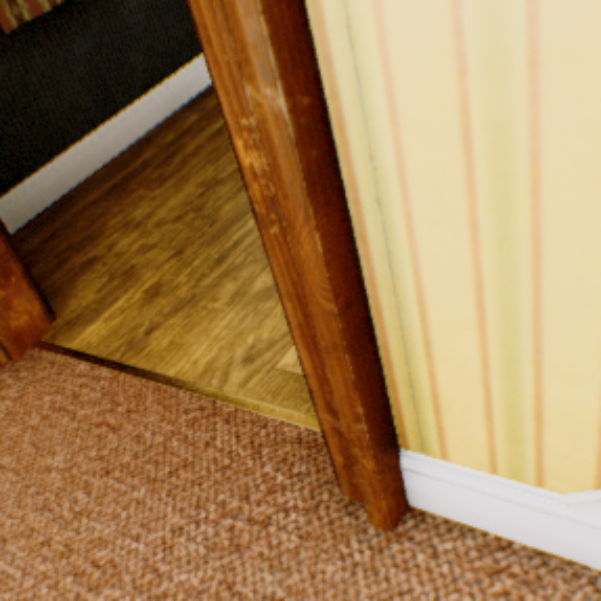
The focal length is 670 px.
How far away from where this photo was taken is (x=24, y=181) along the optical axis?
3.13 m

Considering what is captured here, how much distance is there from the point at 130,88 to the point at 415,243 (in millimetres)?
3024

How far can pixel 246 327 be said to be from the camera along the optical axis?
1997mm

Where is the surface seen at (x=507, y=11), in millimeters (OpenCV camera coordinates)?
(197, -275, 740)

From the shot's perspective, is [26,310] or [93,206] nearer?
[26,310]

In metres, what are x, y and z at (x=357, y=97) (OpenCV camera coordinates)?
(0.06, -0.24, 0.88)

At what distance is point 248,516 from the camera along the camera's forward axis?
1.41m

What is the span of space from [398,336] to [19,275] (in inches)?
60.0

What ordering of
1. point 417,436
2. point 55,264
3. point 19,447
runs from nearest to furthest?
point 417,436, point 19,447, point 55,264

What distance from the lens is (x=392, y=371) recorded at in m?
1.15

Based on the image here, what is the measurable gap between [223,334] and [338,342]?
100 centimetres

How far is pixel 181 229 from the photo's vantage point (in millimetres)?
2653

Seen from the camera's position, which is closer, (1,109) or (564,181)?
(564,181)

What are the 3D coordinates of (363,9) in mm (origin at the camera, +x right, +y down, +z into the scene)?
(62, -314, 813)

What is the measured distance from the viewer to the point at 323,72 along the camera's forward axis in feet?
2.90

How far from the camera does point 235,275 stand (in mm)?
2259

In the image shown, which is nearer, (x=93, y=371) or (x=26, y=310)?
(x=93, y=371)

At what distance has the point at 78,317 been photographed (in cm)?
230

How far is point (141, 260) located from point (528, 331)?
183 cm

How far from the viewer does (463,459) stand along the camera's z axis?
46.7 inches

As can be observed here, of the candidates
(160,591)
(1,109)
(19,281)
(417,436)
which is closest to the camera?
(417,436)

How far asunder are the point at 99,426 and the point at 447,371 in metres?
1.08

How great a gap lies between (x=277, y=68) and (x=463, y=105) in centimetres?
21
